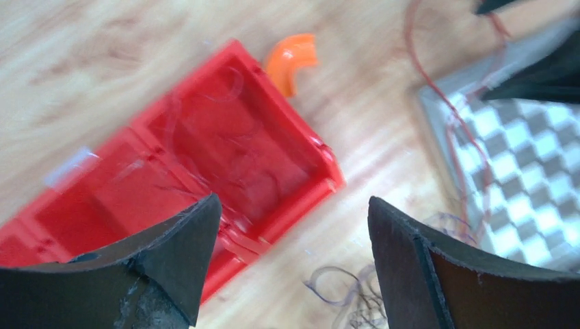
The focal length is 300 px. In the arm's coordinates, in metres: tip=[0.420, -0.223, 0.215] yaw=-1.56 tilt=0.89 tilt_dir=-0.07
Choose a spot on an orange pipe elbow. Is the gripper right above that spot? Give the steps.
Orange pipe elbow: pixel (293, 54)
Going straight down, the gripper lands at: (275, 180)
Error right in the picture ≈ 0.016 m
Error up in the picture ≈ 0.141 m
Picture right, in the arm's axes = (cos(yaw), sin(yaw)) = (cos(-1.56), sin(-1.56)) = (0.011, -1.000)
Picture up, in the arm's axes = (-sin(yaw), cos(yaw)) = (1.000, 0.011)
Move = error right × picture right + error up × picture up = 0.016 × (0.011, -1.000) + 0.141 × (1.000, 0.011) = (0.141, -0.014) m
New position = tip + move = (0.420, -0.223) + (0.141, -0.014) = (0.561, -0.237) m
Length of the move = √(0.141² + (-0.014)²) = 0.142 m
Lined up (within 0.02 m)? 0.142 ≥ 0.02, so no
